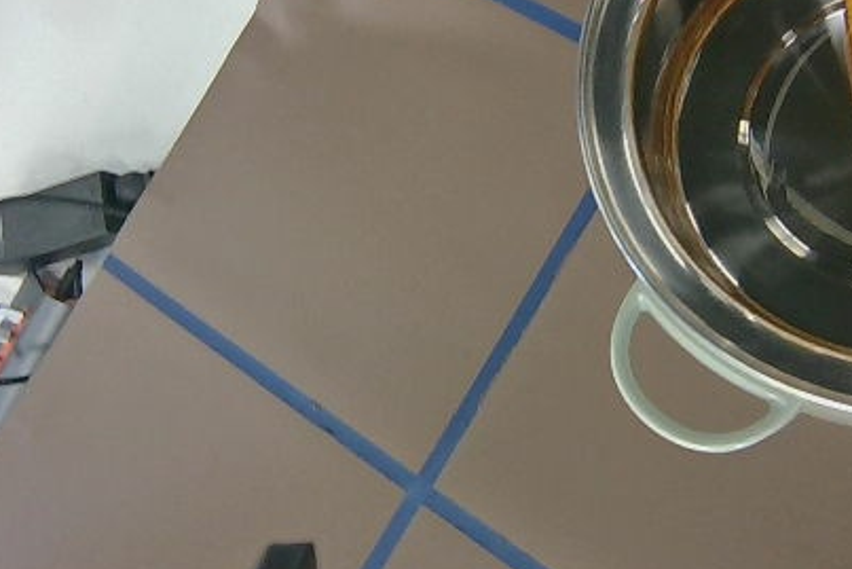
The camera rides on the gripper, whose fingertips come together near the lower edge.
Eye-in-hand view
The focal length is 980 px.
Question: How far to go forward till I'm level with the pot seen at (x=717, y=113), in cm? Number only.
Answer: 28.1

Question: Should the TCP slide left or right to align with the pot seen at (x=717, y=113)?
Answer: right

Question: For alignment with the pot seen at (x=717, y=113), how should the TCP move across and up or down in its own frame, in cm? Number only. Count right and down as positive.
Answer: 6.9, -7.1

